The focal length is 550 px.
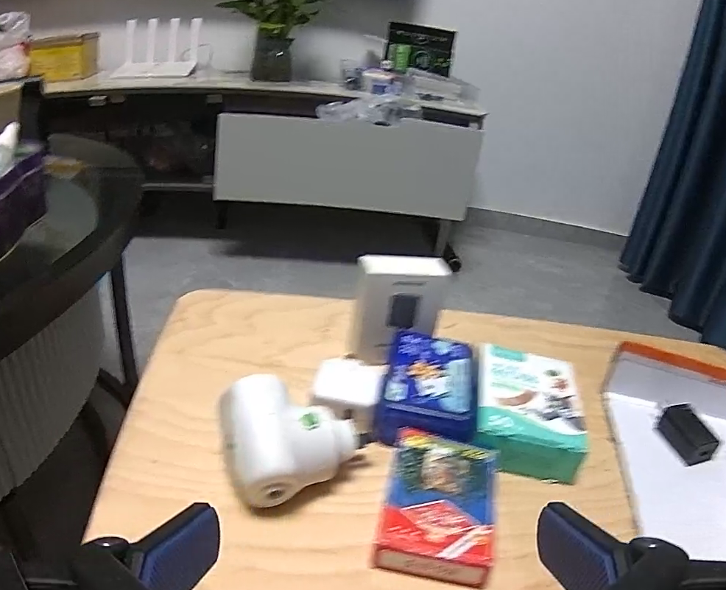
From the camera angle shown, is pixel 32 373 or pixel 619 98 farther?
pixel 619 98

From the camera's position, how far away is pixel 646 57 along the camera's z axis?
152.6cm

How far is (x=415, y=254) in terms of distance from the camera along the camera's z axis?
1.55 m

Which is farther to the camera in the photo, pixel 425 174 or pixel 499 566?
pixel 425 174

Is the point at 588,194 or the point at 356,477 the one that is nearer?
the point at 356,477

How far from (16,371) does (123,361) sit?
1.279 feet

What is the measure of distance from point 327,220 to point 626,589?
163.3cm

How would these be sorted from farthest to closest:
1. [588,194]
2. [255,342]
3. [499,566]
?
[588,194] > [255,342] > [499,566]

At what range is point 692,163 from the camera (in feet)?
4.73

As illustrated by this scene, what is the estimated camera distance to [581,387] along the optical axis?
0.41m

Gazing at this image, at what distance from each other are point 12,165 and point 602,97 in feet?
5.62

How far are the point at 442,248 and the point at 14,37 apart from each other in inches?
52.85

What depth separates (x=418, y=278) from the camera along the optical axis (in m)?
0.37

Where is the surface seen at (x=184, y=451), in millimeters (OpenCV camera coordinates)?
(-104, 88, 297)

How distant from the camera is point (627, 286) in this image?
166.2cm

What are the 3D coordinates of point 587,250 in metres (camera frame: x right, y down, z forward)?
(0.802, -0.179, 1.868)

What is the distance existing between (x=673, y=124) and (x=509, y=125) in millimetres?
542

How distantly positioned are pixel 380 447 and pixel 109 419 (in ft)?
2.17

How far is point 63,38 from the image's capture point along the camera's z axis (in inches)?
48.04

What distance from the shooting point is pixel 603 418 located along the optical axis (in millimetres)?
381

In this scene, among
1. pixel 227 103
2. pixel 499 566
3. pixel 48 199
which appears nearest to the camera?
pixel 499 566

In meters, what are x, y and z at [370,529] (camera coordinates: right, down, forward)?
(0.004, 0.120, 0.267)

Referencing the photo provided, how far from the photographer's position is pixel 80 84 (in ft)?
4.04
